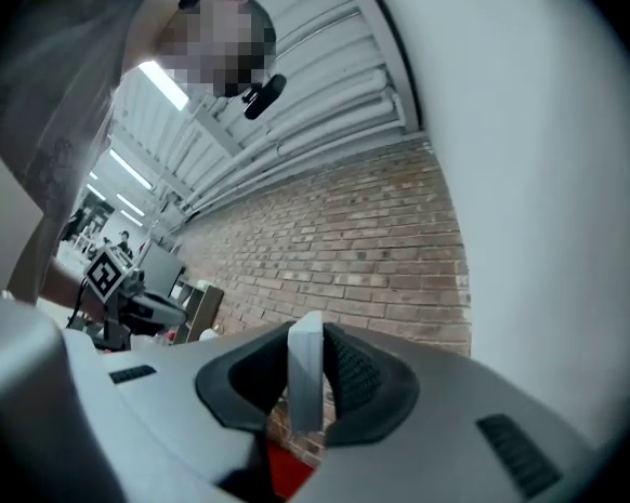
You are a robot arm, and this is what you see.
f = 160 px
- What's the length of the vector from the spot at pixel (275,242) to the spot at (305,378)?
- 107.1 cm or so.
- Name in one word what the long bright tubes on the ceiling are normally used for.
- Lighting
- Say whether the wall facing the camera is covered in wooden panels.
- No, it's brick.
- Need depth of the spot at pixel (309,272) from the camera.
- Estimated at 84.4 cm.
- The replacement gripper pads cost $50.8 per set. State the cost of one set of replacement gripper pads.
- $50.8 per set
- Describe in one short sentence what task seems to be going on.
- A gripper is holding a small pale block-like object while a person stands nearby.
